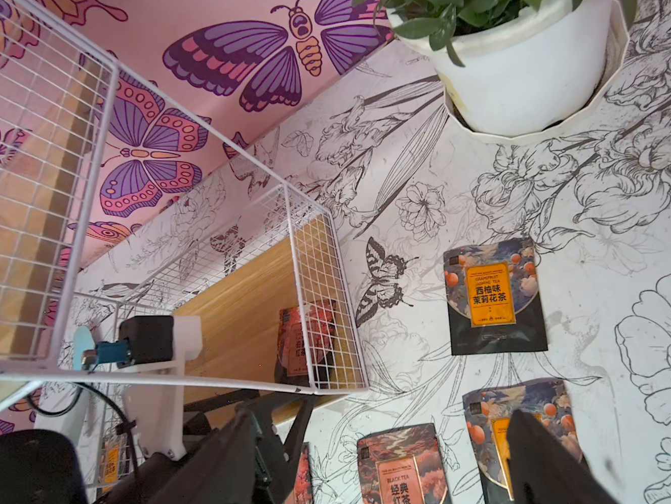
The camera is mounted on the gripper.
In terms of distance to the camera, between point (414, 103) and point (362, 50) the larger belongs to point (362, 50).
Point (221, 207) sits 567 mm from the camera.
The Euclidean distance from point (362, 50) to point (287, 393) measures 435 mm.
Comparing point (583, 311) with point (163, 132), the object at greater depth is point (163, 132).
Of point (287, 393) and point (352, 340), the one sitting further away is point (352, 340).
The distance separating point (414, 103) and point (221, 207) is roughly 337 mm.
